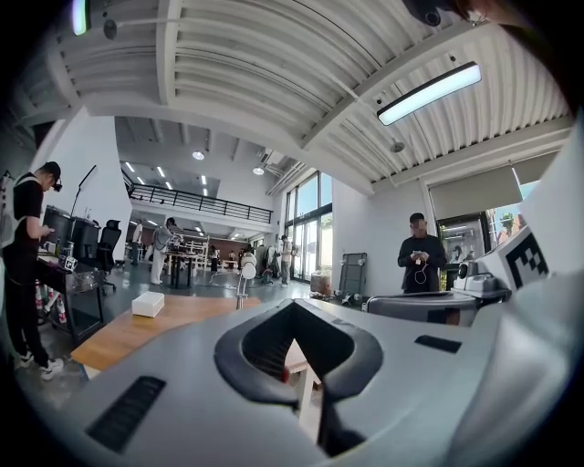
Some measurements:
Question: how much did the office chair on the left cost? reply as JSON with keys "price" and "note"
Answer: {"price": null, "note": "can't tell the chair's price from a photo"}

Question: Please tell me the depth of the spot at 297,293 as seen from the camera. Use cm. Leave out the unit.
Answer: 363

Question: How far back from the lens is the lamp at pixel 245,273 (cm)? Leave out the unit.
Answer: 49

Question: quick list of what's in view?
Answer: A gripper up front, a wooden tabletop with a small box, an office chair, several people, ceiling lights, a railing and tall windows.

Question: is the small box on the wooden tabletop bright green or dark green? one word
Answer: White

